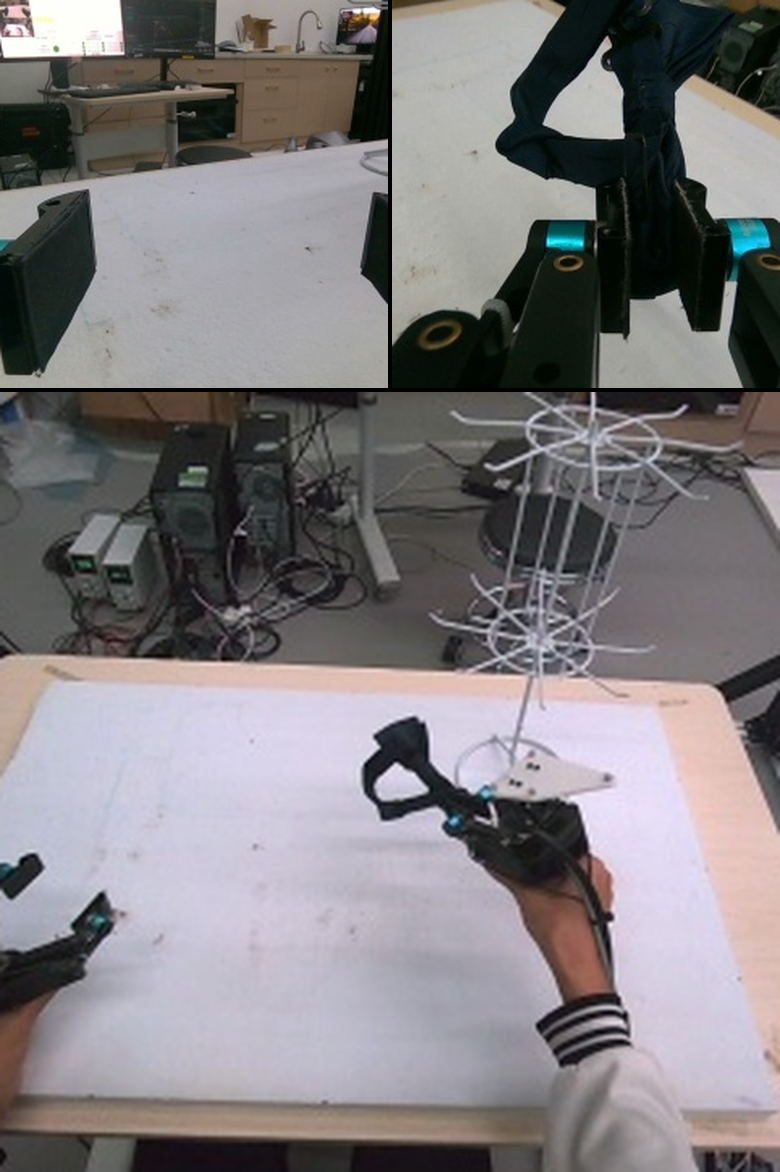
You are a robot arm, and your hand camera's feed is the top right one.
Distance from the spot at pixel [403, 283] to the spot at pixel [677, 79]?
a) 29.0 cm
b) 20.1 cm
b
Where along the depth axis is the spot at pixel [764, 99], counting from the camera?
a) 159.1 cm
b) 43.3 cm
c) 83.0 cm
a
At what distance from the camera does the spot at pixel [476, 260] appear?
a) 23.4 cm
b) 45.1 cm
a
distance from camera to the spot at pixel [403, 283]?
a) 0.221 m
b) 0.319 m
a
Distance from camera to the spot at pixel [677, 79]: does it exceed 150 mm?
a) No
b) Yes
a
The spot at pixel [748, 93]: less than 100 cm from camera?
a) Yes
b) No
b
